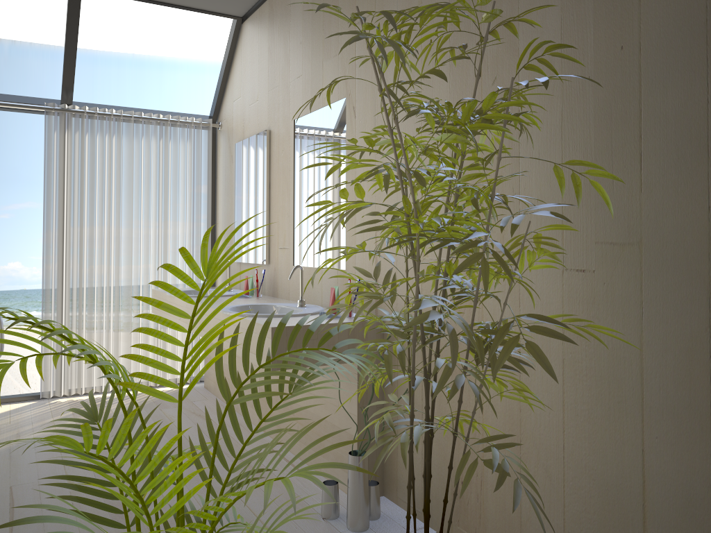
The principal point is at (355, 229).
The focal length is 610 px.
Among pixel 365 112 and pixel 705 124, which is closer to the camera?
pixel 705 124

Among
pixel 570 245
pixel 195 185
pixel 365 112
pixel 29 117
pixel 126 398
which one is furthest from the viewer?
pixel 29 117

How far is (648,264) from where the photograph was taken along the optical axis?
5.24 ft

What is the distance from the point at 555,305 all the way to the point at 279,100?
248cm

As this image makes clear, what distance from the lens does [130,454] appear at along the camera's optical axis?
1008 mm

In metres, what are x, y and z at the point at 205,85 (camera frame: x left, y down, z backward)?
(3.59, -3.44, -14.69)

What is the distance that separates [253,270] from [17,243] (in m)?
11.2

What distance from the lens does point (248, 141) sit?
4.26 meters

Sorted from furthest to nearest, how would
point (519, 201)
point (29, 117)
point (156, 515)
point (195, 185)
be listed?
point (29, 117), point (195, 185), point (519, 201), point (156, 515)

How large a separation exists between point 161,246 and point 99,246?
44cm

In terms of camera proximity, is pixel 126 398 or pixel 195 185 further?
pixel 195 185

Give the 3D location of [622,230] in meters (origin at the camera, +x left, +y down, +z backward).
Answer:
(-0.72, 0.00, -1.67)

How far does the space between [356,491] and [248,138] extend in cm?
261

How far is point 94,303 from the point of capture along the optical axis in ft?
14.5

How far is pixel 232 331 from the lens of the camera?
114 inches

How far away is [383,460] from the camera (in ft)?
8.89

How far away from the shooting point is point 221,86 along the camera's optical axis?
479cm

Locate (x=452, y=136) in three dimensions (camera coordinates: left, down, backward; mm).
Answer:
(-208, -200, -1318)

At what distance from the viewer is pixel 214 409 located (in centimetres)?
413

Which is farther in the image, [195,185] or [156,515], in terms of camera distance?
[195,185]

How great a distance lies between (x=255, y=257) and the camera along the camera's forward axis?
4.10 meters

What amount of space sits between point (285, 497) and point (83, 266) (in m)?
2.54

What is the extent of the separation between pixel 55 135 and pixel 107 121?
37 centimetres
